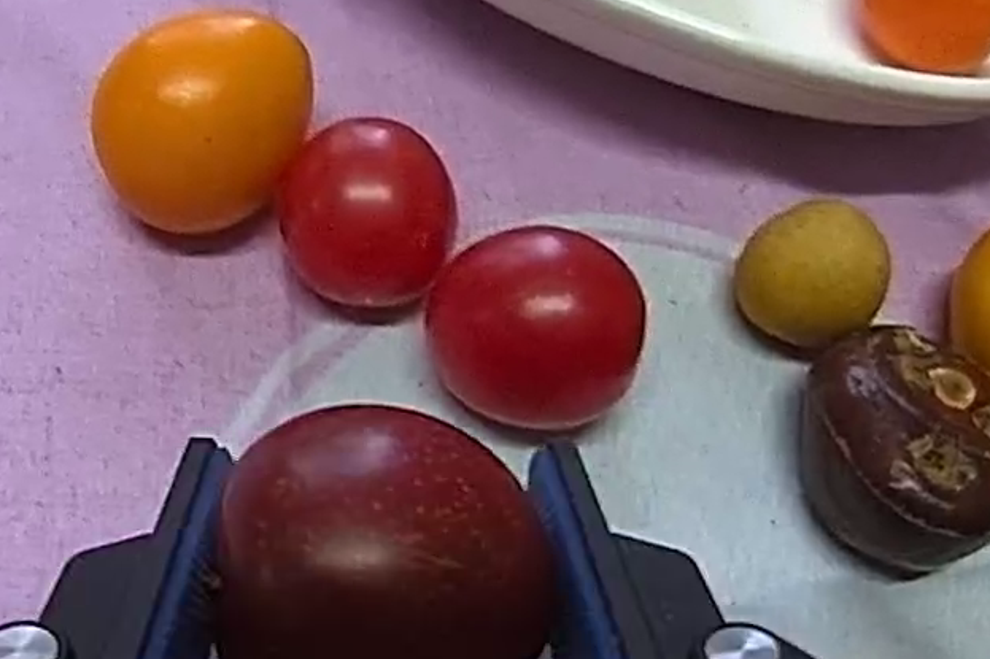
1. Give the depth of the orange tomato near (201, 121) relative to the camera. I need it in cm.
14.8 cm.
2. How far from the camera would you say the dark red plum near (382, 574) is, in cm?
8.9 cm.
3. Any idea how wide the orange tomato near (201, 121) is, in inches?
1.4 in.
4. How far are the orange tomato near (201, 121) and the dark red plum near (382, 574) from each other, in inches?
3.2 in.
